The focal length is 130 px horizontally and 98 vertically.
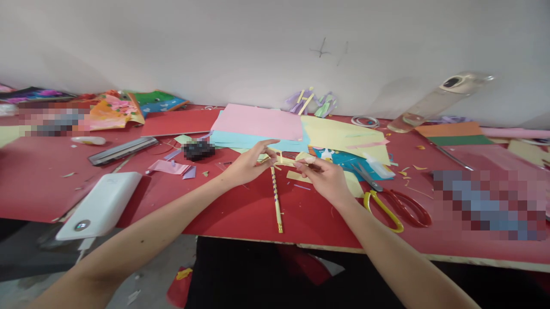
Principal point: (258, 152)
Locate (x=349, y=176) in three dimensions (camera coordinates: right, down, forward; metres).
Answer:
(0.227, 0.078, 0.336)

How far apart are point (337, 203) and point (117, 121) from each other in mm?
707

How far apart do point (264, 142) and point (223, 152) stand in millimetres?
166

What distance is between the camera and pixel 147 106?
0.480m

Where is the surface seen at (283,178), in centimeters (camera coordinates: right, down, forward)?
(6.1, 8.0, 32.4)

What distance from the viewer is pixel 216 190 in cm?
24.2

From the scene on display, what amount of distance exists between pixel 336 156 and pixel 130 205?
510 millimetres

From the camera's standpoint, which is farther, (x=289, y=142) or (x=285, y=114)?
(x=285, y=114)

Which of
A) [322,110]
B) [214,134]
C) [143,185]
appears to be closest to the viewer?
[143,185]

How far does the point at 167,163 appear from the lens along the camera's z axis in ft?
1.131

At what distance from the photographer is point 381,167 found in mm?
340

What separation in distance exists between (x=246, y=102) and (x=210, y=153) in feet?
1.066

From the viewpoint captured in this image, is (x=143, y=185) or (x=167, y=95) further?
(x=167, y=95)

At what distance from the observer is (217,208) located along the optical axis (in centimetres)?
27.3

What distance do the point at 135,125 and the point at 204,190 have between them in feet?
1.457

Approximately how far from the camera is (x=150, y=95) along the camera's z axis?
1.643 ft

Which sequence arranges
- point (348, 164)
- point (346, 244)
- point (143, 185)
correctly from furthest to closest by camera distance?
point (348, 164) → point (143, 185) → point (346, 244)

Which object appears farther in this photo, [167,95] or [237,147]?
[167,95]

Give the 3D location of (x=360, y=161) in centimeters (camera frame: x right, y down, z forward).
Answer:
(28.3, 3.1, 37.2)

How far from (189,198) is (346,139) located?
475 millimetres

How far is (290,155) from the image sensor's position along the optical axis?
37.7 centimetres

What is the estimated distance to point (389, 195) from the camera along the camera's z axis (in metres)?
0.303

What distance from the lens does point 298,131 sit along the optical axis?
455 millimetres
